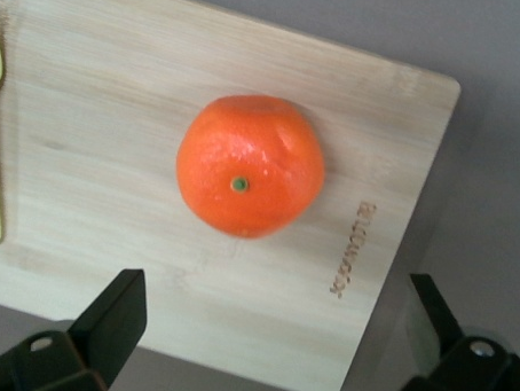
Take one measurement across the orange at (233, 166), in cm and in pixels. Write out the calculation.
True size ≈ 7.4 cm
Opposite edges: (176, 166), (323, 166)
Size in the image = 323 − 176 = 147 px
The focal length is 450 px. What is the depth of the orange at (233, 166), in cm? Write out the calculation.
Distance from the camera = focal length × true size / size in the image = 450 × 7.4 / 147 = 22.7 cm
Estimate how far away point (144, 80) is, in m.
0.258
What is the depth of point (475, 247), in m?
0.288
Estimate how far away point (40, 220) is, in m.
0.289
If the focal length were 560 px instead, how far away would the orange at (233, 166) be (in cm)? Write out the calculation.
Distance from the camera = focal length × true size / size in the image = 560 × 7.4 / 147 = 28.2 cm
